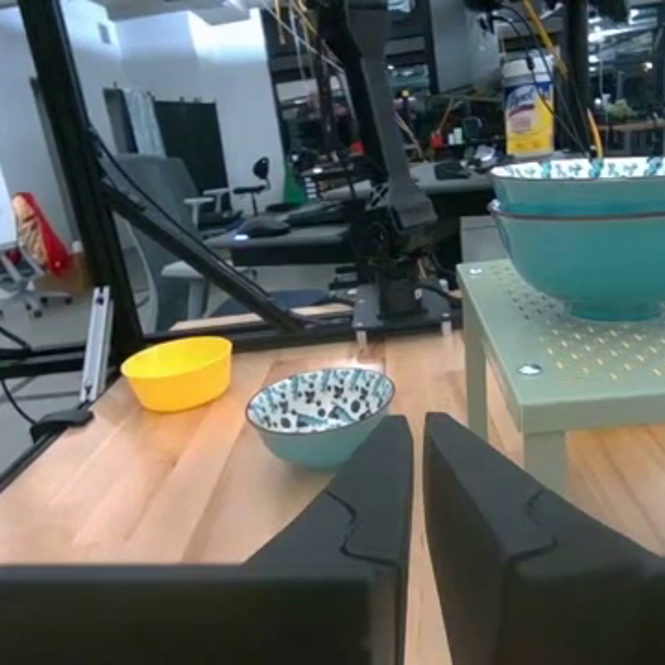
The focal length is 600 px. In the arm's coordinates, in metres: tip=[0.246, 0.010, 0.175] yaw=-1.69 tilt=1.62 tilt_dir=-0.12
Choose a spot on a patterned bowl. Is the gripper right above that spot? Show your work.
Patterned bowl: at (314, 414)
Going straight down, the gripper lands: below the image
Offset right in the image ≈ -0.071 m
Offset up in the image ≈ 0.378 m
Image right, in the arm's axes = (cos(yaw), sin(yaw)) = (cos(-1.69), sin(-1.69)) = (-0.119, -0.993)
Image up, in the arm's axes = (-sin(yaw), cos(yaw)) = (0.993, -0.119)
Move = offset right · image right + offset up · image up = -0.071 · (-0.119, -0.993) + 0.378 · (0.993, -0.119) = (0.384, 0.026) m
Target = tip + move = (0.246, 0.010) + (0.384, 0.026) = (0.630, 0.036) m
Length of the move = √(0.384² + 0.026²) = 0.385 m
Lined up (within 0.02 m)? 0.385 ≥ 0.02, so no
